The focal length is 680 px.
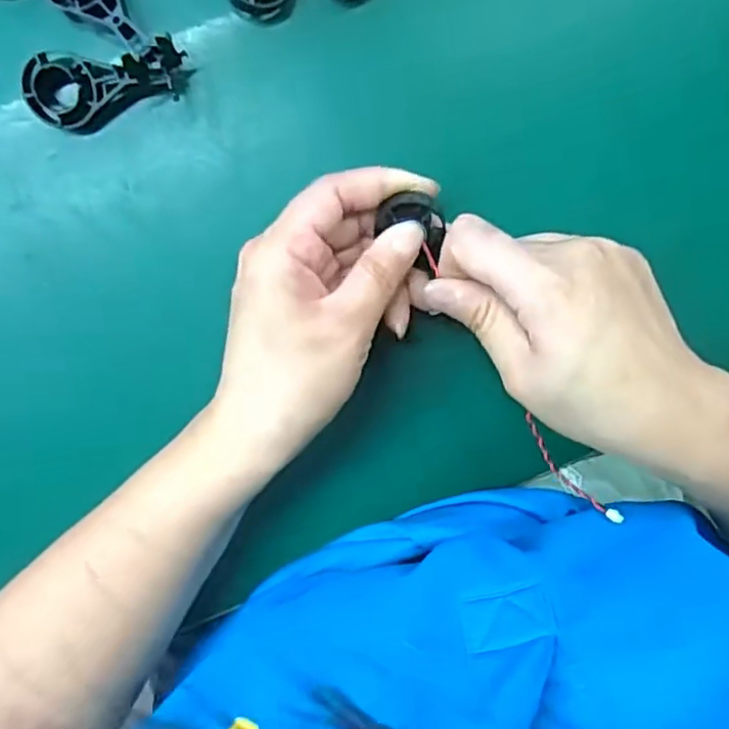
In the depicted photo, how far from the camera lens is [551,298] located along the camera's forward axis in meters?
0.239

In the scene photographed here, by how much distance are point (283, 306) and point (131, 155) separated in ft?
0.381

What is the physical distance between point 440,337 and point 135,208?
14.9 centimetres

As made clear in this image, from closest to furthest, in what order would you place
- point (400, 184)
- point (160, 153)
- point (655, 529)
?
point (655, 529) → point (400, 184) → point (160, 153)

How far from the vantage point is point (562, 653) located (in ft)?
0.613

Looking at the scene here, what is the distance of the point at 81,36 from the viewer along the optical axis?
0.296m

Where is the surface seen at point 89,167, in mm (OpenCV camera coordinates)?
(-118, -85, 305)

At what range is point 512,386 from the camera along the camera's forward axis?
10.41 inches

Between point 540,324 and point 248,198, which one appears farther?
point 248,198

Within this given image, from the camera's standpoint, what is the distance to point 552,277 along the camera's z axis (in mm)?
239

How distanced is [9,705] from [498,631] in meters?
0.189

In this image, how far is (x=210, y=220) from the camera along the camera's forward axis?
0.313 metres

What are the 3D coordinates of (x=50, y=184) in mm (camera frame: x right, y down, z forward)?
(-135, -77, 304)

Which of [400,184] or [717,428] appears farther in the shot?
[400,184]

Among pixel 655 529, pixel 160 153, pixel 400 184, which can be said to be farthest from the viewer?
pixel 160 153

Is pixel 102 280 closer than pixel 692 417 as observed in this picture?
No

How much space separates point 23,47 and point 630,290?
0.268 m

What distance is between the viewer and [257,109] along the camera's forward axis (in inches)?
12.08

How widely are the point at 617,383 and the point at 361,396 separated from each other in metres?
0.123

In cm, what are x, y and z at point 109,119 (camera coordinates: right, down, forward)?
(-10.9, -10.5, 30.3)

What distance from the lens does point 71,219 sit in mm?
307

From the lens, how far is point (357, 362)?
0.844 feet

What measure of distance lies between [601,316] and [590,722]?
0.429ft
